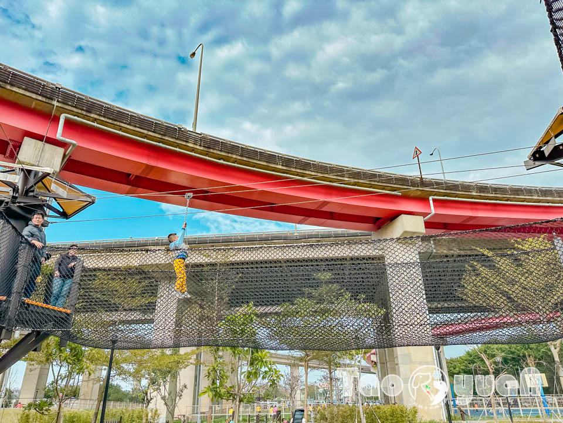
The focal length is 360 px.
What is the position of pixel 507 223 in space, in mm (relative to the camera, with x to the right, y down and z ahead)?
(8985, 478, 14461)

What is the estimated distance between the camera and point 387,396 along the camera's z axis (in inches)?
683

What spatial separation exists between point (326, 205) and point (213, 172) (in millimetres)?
4019

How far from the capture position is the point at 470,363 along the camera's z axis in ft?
136

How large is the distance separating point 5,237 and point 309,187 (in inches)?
346

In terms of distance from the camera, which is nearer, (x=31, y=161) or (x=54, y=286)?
(x=54, y=286)

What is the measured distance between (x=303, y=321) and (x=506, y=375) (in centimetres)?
1882

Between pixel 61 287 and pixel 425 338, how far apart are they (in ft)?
16.7

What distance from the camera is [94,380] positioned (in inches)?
789

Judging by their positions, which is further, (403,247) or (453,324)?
(403,247)

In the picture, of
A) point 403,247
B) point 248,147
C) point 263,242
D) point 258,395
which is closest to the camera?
point 403,247

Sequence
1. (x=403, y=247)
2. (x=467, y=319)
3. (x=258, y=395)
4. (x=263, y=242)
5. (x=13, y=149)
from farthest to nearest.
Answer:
(x=258, y=395)
(x=263, y=242)
(x=13, y=149)
(x=403, y=247)
(x=467, y=319)

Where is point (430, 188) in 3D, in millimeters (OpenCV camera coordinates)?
(5264, -799, 12883)

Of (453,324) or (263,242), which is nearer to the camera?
(453,324)

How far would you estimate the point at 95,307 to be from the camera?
5.26 meters

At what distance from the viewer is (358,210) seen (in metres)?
13.0

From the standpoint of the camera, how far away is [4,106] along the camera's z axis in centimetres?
852

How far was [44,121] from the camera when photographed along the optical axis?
8945mm

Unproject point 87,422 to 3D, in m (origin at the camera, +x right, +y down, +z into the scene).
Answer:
(-8.83, 9.55, 16.53)

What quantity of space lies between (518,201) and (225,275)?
13124 mm

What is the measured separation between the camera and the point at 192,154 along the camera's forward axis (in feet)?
33.8

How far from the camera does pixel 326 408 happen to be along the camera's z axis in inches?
534

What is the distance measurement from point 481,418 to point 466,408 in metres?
3.03
